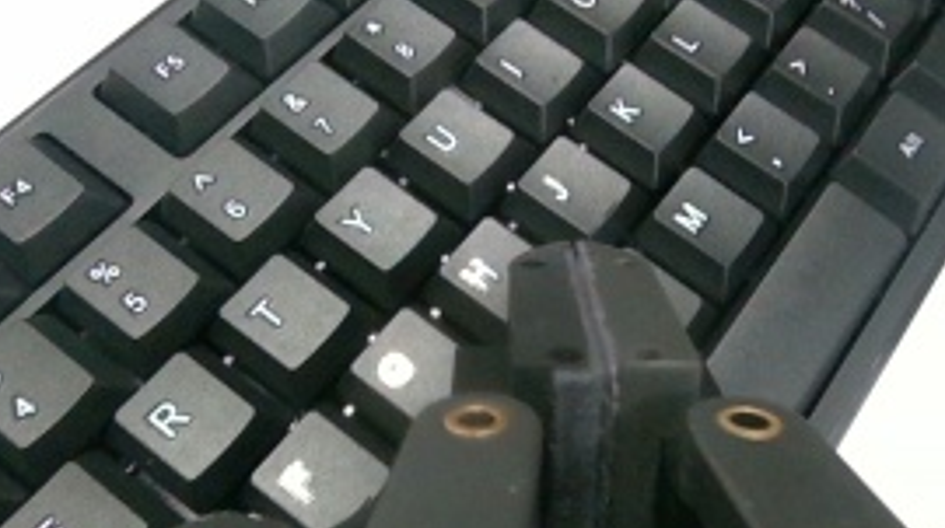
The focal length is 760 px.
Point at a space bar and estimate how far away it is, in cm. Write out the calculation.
Pixel: (813, 298)
Opposite edges: (765, 277), (852, 336)
Span in pixels = √((852 − 765)² + (336 − 277)²) = 105 px
Physical span ≈ 1.6 cm
Distance from the camera = focal length × physical span / span in pixels = 760 × 1.6 / 105 = 11.6 cm
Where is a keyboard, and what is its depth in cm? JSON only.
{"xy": [68, 305], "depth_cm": 10.4}
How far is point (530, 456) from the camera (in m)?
0.071
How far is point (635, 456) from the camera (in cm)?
8.2
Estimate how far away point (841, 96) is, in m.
0.127
